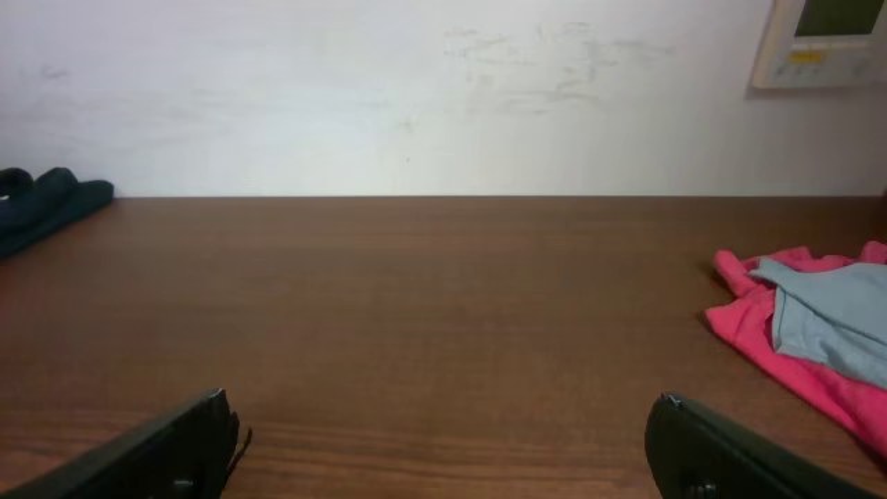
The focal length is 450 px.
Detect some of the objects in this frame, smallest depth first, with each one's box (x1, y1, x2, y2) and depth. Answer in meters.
- light blue cloth: [751, 258, 887, 388], 0.348 m
- pink cloth: [707, 241, 887, 456], 0.358 m
- white thermostat: [753, 0, 887, 89], 0.498 m
- dark green cloth: [0, 168, 114, 258], 0.540 m

